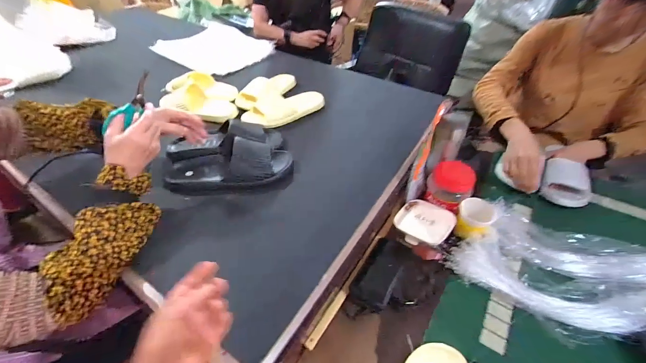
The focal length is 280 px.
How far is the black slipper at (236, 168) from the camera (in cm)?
63.0
